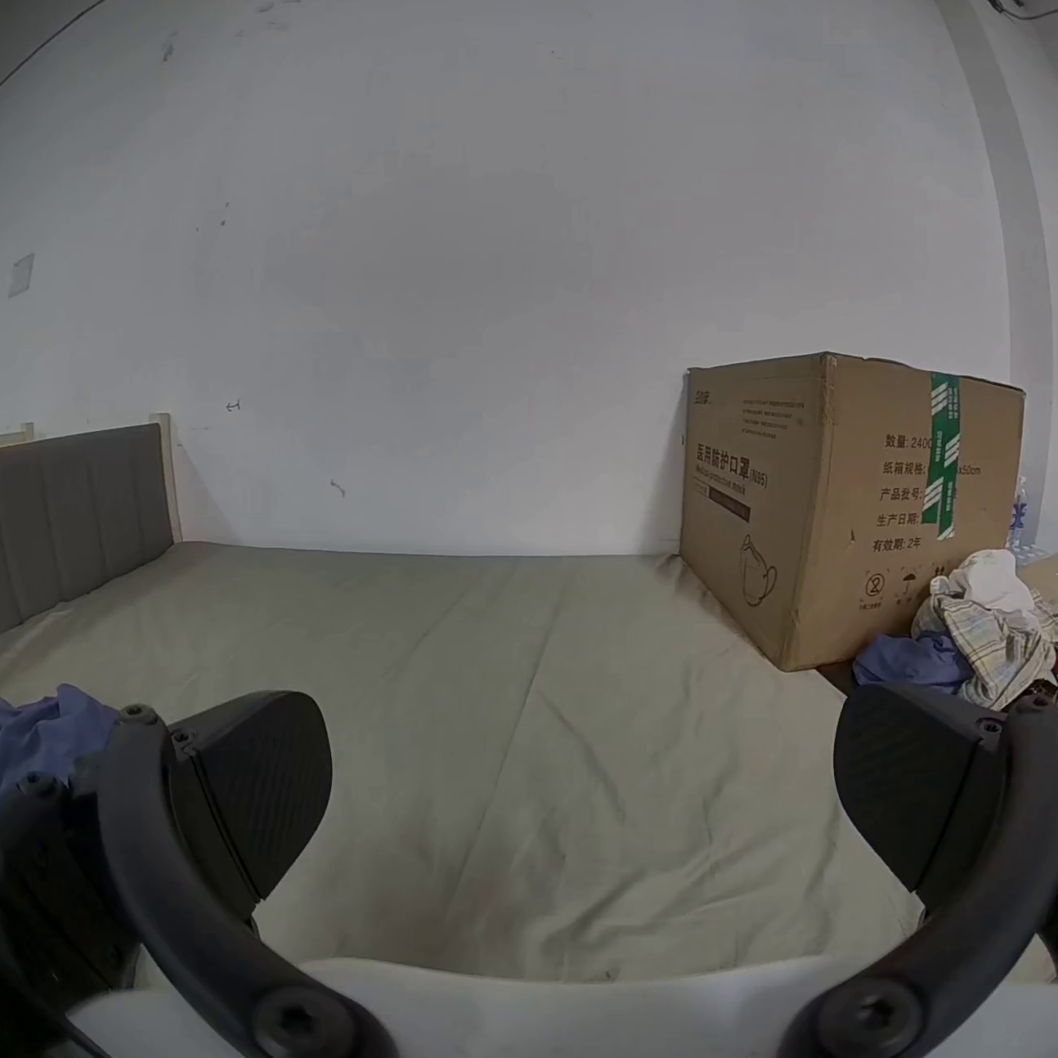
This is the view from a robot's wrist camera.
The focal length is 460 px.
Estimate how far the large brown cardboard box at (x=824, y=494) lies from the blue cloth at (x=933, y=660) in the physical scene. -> ~11.8 in
